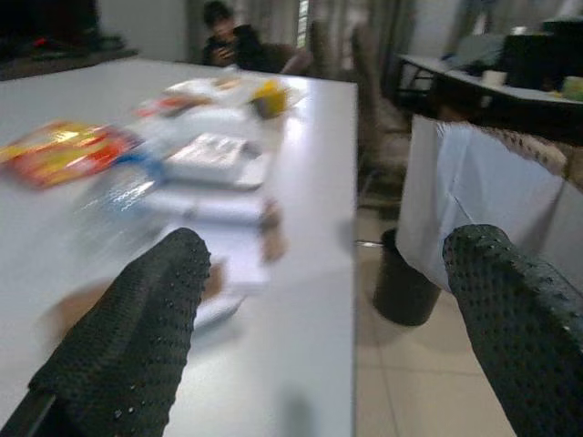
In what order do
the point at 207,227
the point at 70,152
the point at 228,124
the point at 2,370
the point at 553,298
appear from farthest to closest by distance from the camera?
the point at 228,124
the point at 70,152
the point at 207,227
the point at 2,370
the point at 553,298

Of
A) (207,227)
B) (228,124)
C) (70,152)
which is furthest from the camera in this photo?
(228,124)

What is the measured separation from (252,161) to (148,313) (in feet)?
1.235

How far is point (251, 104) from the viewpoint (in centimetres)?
59.9

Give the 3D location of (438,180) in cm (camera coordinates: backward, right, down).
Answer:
(-21.7, 8.5, -2.2)

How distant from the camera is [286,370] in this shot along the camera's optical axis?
0.616 feet

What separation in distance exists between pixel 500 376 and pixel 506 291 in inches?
0.69

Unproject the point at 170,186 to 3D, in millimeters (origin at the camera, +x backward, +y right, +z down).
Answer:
(-349, -117, -31)

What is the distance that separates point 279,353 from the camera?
196 mm

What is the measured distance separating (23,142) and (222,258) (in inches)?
11.02

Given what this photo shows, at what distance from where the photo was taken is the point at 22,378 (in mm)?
168

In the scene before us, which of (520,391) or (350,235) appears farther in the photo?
(350,235)

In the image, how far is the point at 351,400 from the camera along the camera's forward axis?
0.177 m

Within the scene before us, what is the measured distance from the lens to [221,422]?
0.525 ft

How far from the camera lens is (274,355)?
0.638ft

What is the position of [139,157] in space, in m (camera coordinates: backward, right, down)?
(-0.298, -0.125, -0.049)

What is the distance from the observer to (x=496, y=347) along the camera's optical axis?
0.245 ft

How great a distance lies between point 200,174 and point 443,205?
0.232m

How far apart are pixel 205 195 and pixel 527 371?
30.3 cm

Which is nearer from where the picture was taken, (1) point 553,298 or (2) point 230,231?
(1) point 553,298

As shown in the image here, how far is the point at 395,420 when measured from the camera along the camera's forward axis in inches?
34.35

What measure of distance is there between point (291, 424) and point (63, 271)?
0.174m

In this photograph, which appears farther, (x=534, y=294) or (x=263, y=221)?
(x=263, y=221)
